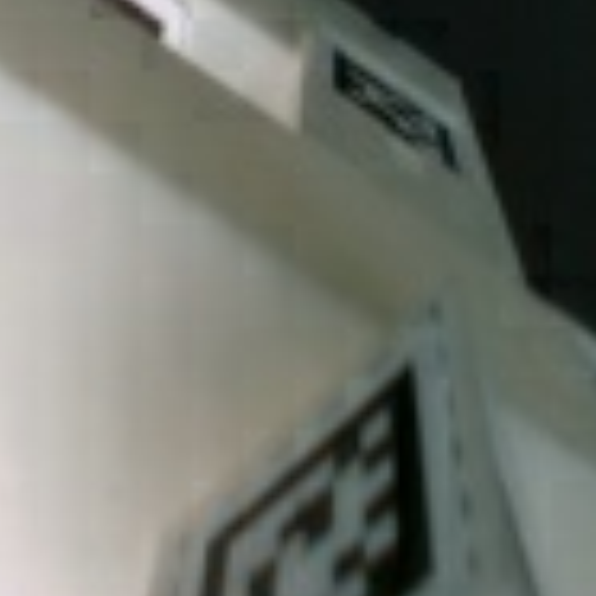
Q1. Need depth of point (483, 105) from the camera.
A1. Point (483, 105) sits about 18.7 centimetres away.

Q2. Point (323, 458) is how far from point (438, 73)?
A2. Around 10.7 centimetres, point to point.

Q3. How far do you reckon point (323, 387) is from point (304, 285)?
A3. Around 0.6 centimetres, point to point.

Q4. Would point (323, 458) be more than 10 centimetres from the camera in this shot? Reply YES or NO.
A4. NO

Q5. Tell me the distance from the camera to point (438, 73).
A5. About 18.2 centimetres from the camera.

Q6. At what distance from the camera does point (304, 285) appear?
A6. Estimated at 9.0 centimetres.

